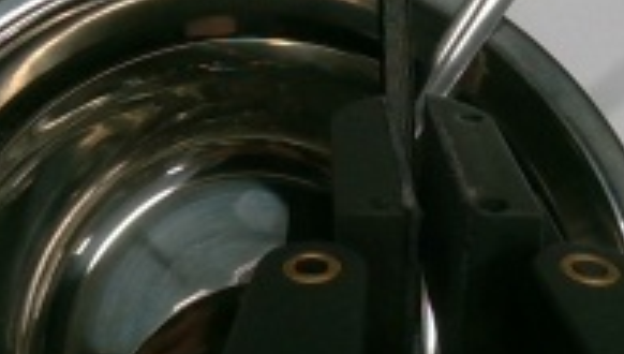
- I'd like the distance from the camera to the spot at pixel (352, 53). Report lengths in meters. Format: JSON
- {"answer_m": 0.135}
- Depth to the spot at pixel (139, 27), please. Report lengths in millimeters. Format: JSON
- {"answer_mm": 131}
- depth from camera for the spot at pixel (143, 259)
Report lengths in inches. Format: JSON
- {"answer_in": 5.9}
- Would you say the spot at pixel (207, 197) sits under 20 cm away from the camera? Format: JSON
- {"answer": true}
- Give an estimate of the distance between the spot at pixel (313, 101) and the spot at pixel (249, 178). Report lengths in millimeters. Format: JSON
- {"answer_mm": 24}
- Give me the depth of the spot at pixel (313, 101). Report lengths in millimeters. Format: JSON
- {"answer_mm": 142}
